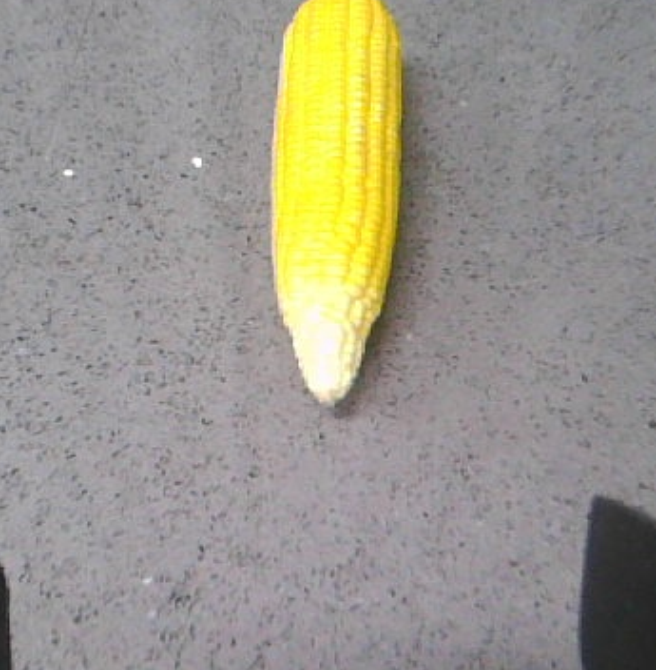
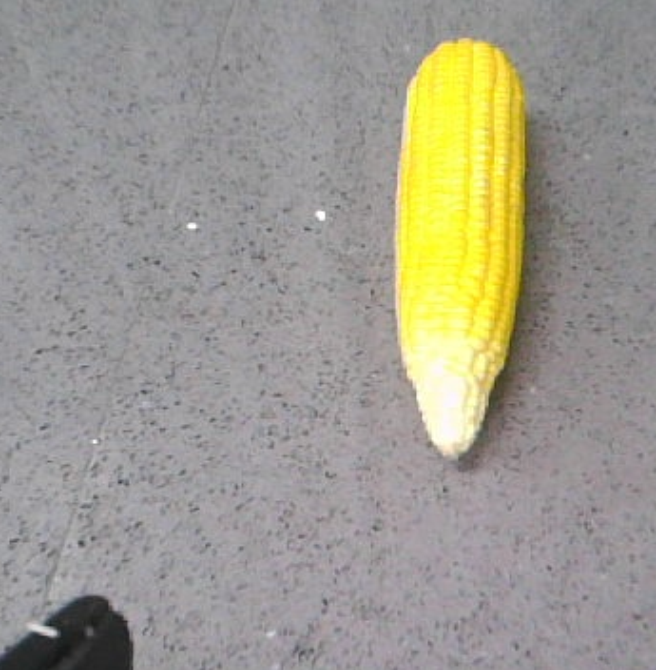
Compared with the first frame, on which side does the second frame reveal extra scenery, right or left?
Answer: Left.
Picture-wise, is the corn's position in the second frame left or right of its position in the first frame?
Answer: Right.
